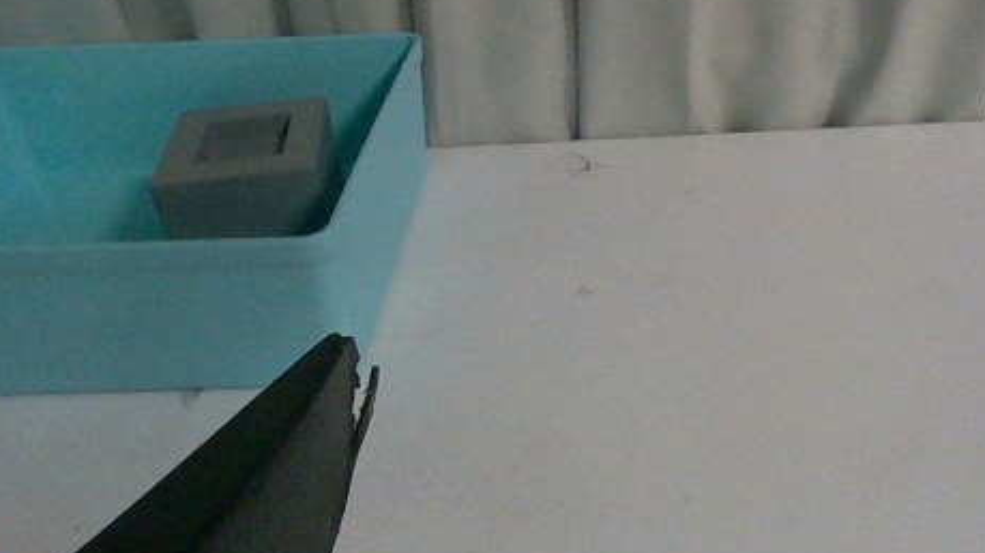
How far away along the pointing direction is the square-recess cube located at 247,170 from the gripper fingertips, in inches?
13.3 in

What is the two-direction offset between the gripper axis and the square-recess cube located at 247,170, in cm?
20.9 cm left and 18.3 cm down

